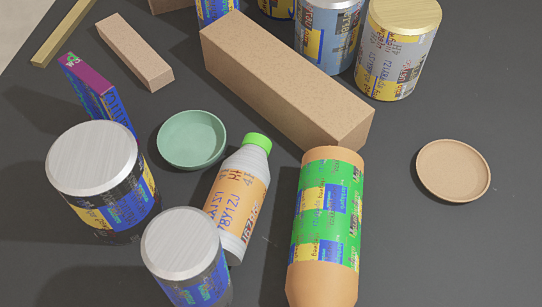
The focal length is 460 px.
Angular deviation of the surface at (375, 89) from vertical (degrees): 0
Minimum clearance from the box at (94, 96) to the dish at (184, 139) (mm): 23
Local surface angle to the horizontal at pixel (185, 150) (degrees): 0
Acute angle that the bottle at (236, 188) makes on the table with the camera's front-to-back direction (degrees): 18
